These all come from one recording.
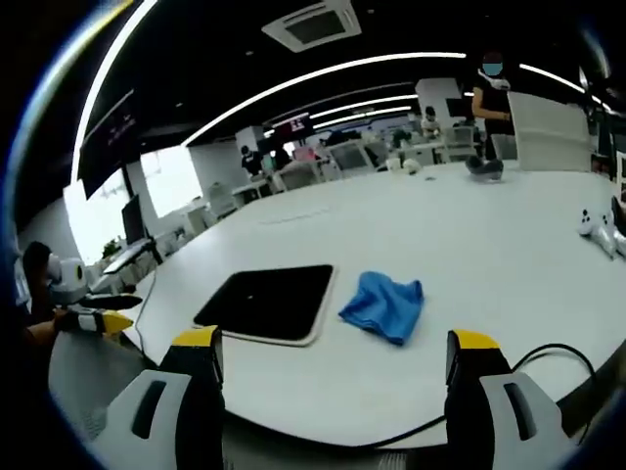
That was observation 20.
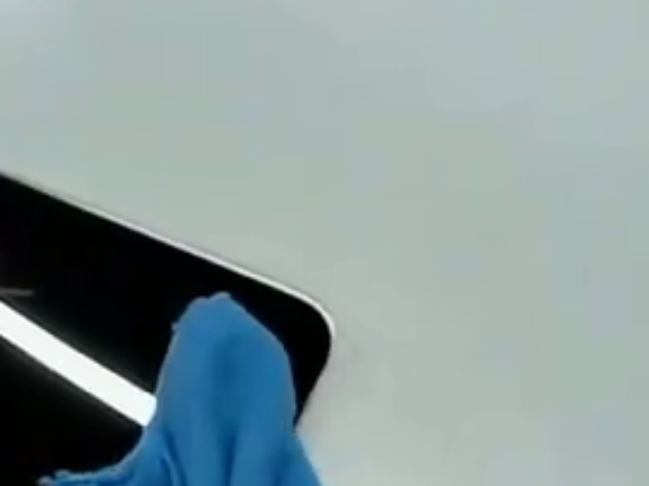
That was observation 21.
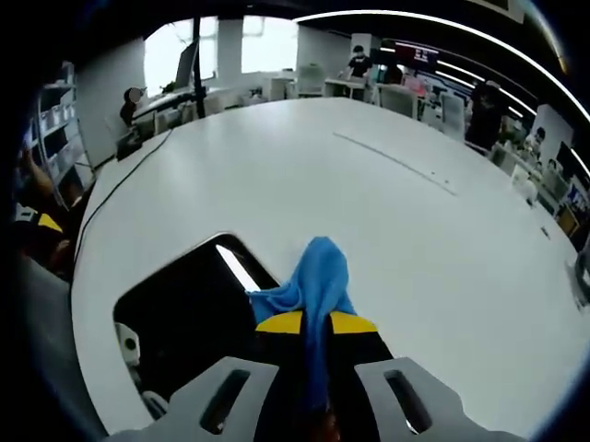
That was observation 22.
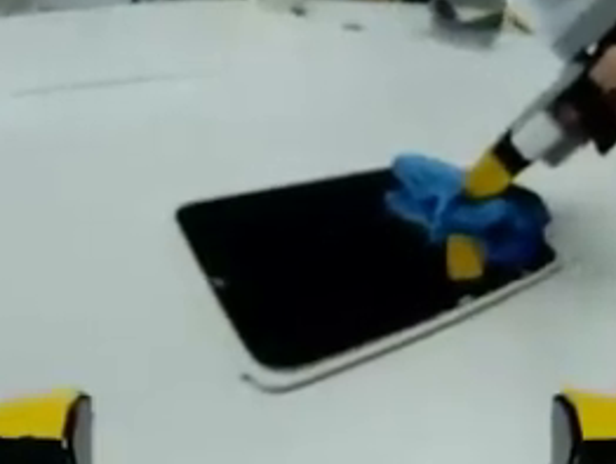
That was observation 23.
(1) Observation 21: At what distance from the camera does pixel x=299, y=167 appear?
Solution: 197 mm
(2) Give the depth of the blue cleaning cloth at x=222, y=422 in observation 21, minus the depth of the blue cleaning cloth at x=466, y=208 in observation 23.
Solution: -225 mm
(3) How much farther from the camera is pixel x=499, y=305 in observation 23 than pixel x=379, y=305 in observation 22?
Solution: 141 mm
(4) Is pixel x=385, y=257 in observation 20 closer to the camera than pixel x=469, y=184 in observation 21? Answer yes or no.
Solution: no
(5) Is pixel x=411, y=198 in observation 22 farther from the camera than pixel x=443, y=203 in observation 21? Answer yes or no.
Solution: yes
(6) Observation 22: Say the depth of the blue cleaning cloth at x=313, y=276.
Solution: 113 mm
